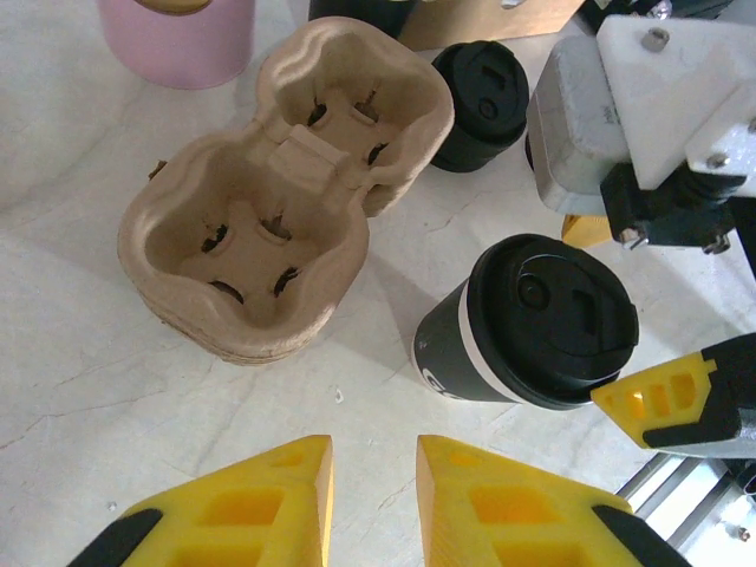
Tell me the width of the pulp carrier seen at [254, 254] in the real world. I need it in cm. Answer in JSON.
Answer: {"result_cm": 9.9}
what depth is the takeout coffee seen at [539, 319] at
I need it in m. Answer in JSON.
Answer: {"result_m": 0.211}
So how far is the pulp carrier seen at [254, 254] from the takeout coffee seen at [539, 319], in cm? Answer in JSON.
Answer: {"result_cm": 15.8}
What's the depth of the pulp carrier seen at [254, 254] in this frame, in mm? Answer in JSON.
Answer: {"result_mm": 268}
